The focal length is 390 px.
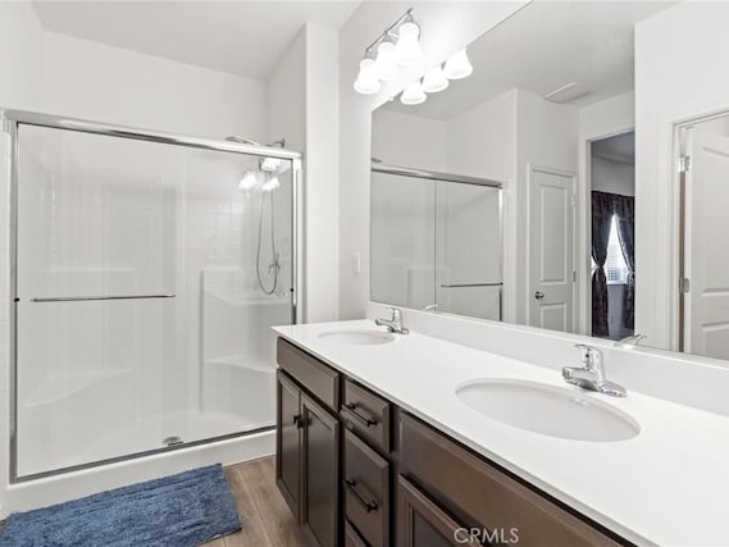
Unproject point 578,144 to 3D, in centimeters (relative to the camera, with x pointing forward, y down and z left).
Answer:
(111, -37, -61)

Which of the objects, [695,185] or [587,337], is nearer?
[695,185]

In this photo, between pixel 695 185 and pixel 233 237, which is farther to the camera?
pixel 233 237

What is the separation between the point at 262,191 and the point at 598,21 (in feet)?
6.25

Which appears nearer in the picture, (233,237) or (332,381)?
(332,381)

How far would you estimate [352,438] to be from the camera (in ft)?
3.58

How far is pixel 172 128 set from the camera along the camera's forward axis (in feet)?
9.34

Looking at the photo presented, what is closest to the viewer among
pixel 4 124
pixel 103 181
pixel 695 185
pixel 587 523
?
pixel 587 523

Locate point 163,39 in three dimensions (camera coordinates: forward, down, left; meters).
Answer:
(2.52, -1.54, 1.32)

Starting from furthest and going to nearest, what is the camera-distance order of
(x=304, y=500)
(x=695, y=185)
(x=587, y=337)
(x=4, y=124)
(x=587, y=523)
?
(x=4, y=124) > (x=304, y=500) > (x=587, y=337) > (x=695, y=185) > (x=587, y=523)

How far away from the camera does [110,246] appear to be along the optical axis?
2174mm

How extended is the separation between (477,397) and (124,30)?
2.95 m

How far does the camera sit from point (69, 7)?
2.19 metres

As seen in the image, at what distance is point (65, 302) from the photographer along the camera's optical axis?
6.79 feet

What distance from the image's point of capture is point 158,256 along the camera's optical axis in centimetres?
226

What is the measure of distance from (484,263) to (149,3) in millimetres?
2326

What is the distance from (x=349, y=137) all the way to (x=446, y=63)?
0.83 meters

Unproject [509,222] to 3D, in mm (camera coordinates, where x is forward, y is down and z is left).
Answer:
(1347, -178, -502)

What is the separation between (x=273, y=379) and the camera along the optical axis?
8.04ft

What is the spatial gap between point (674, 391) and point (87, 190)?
2753 millimetres

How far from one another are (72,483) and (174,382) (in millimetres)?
639

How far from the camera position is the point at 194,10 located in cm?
221

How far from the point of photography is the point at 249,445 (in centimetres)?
221
